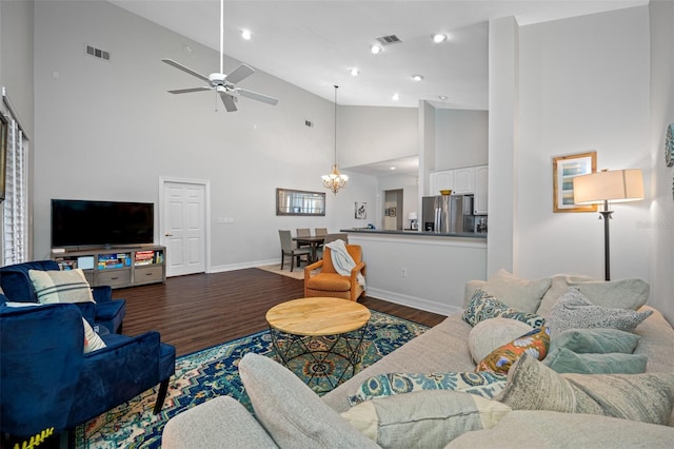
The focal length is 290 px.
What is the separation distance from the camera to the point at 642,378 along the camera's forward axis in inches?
29.9

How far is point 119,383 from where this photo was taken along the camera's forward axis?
4.66 ft

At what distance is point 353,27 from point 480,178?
3.73 m

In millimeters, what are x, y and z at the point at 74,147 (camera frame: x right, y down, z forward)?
(-4134, -1218, 4543)

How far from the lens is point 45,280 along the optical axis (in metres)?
1.97

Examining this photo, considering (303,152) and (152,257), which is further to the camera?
(303,152)

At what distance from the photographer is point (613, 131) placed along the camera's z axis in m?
2.81

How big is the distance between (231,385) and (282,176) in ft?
19.4

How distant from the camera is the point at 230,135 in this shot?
6320mm

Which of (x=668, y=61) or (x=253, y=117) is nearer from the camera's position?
(x=668, y=61)

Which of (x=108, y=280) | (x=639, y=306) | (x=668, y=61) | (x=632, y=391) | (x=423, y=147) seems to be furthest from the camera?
(x=423, y=147)

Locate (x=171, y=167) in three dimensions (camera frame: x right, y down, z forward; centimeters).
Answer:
(-317, -110, 552)

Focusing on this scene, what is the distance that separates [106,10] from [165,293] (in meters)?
4.72

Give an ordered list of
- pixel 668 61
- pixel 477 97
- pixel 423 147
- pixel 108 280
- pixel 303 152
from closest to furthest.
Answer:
1. pixel 668 61
2. pixel 108 280
3. pixel 477 97
4. pixel 423 147
5. pixel 303 152

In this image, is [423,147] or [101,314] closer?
[101,314]

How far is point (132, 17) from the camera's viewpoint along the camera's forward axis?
4984 mm

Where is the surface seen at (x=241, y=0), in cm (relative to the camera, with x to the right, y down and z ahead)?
(-133, -311, 402)

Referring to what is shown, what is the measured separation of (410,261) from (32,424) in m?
3.45

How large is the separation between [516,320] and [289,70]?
652 centimetres

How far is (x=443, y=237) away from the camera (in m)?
3.49

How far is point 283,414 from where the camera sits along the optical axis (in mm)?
609

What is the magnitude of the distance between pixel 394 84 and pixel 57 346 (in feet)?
19.5

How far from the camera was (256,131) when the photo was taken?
22.3ft
